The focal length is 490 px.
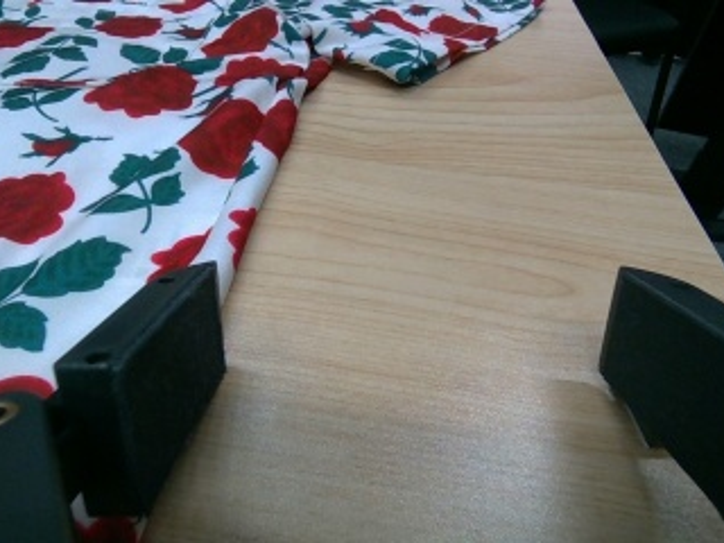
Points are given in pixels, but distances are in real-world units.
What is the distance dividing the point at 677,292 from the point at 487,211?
7.2 cm

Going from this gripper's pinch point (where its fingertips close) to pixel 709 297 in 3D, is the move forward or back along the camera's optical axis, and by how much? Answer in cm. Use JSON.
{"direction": "back", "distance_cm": 3.5}

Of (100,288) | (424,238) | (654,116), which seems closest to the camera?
(100,288)

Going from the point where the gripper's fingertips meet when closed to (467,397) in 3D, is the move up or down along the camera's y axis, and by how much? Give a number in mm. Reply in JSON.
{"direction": "down", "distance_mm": 20}

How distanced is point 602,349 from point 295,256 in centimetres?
7.6

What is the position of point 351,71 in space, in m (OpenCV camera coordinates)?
(-0.004, -0.086, 0.211)

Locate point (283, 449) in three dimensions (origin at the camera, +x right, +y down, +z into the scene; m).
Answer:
(-0.015, 0.034, 0.093)

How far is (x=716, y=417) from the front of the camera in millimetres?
66

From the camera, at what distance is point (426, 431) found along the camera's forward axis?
97mm

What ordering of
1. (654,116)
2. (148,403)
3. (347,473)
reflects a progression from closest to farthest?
(148,403) → (347,473) → (654,116)

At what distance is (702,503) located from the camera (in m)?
0.089

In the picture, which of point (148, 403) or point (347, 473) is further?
point (347, 473)

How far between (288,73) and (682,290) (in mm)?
153

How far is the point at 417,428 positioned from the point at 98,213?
0.099m

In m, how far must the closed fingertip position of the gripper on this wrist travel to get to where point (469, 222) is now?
0.042

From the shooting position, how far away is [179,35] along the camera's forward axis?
0.225 metres

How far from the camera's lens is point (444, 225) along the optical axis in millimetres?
140

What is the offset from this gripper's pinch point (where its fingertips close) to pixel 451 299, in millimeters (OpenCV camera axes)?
(13, 1, 8)

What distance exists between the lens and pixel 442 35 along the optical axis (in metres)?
0.224

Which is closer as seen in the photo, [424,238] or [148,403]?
[148,403]

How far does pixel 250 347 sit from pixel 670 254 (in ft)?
0.383

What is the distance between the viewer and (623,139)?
7.14 inches

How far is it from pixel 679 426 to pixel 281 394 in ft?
0.230

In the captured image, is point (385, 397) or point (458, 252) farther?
point (458, 252)

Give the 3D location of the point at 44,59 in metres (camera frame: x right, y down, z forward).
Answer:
(-0.128, -0.086, 0.198)

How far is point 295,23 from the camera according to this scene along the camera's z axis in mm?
216

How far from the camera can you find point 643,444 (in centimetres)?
9.7
